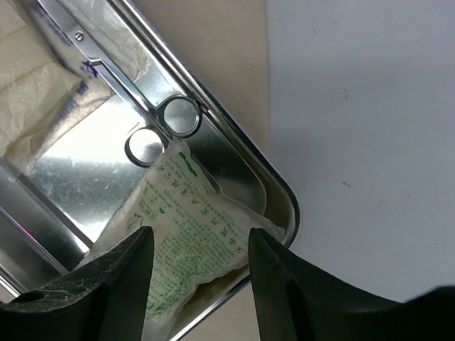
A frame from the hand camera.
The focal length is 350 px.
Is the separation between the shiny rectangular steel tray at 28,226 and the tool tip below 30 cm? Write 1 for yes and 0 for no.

1

